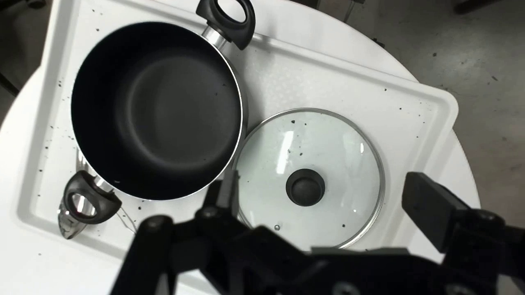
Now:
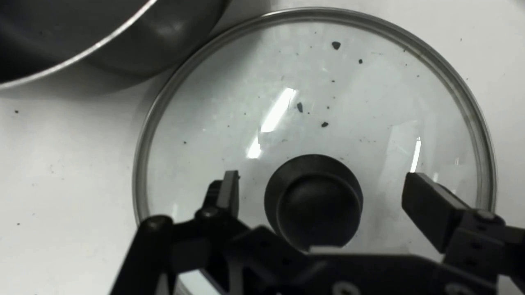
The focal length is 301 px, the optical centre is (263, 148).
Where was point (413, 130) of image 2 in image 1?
[341, 144]
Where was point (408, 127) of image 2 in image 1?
[338, 144]
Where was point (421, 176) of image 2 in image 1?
on the gripper
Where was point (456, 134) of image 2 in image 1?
[358, 140]
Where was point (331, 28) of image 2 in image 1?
[292, 117]
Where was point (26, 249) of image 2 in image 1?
hidden
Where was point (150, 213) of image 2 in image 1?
[249, 216]
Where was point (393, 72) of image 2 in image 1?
[323, 125]
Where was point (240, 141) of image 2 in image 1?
[274, 174]
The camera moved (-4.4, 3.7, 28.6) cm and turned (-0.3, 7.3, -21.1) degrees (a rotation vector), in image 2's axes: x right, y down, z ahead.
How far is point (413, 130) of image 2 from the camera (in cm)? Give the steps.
Match in image 1: (341, 144)
Lens distortion: small
Corrected for the turn = (341, 144) rotated by (0.3, -7.3, 21.1) degrees = (299, 163)
Disparity in x = 299 − 413 = -114 px
Pixels from centre = 299 − 263 = 36 px
Depth = (focal length × move right − pixels from centre × move ahead) / disparity = (301 × (-4.4) − 36 × 28.6) / (-114) = (-1324.4 − 1029.6) / (-114) = -2354 / (-114) = 20.6 cm
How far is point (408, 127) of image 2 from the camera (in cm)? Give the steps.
Match in image 1: (338, 144)
Lens distortion: small
Corrected for the turn = (338, 144) rotated by (0.3, -7.3, 21.1) degrees = (296, 162)
Disparity in x = 296 − 408 = -112 px
Pixels from centre = 296 − 263 = 33 px
Depth = (focal length × move right − pixels from centre × move ahead) / disparity = (301 × (-4.4) − 33 × 28.6) / (-112) = (-1324.4 − 943.8) / (-112) = -2268.2 / (-112) = 20.3 cm
